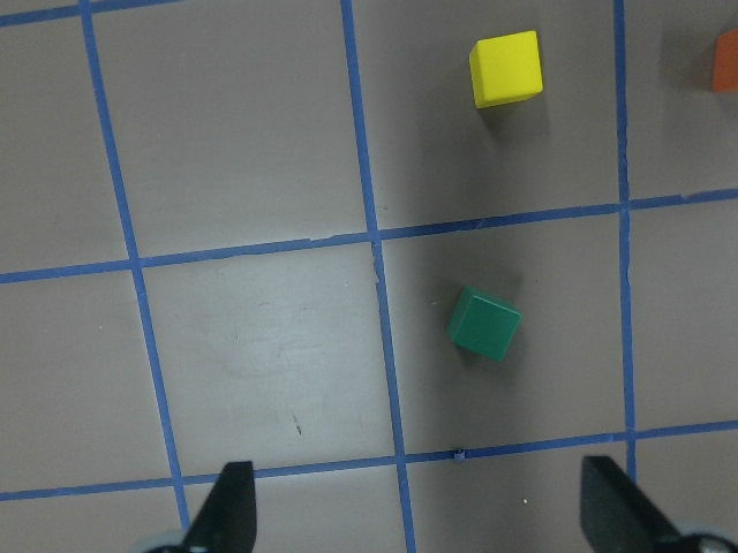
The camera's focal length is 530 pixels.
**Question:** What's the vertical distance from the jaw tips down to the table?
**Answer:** I'd estimate 37.0 centimetres.

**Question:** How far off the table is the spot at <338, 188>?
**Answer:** Its height is 0.0 centimetres.

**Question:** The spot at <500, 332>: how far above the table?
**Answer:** It's 5.2 centimetres up.

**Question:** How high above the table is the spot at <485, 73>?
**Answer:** Its height is 4.9 centimetres.

